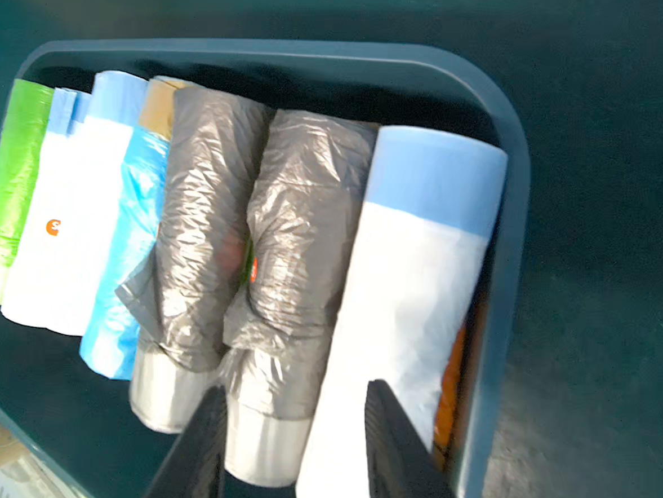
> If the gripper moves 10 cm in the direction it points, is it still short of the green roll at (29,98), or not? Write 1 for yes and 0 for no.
1
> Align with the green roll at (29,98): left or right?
Left
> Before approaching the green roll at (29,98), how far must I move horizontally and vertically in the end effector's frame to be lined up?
Left: 17.6 cm / up: 3.1 cm
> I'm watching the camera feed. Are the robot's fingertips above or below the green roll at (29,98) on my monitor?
Below
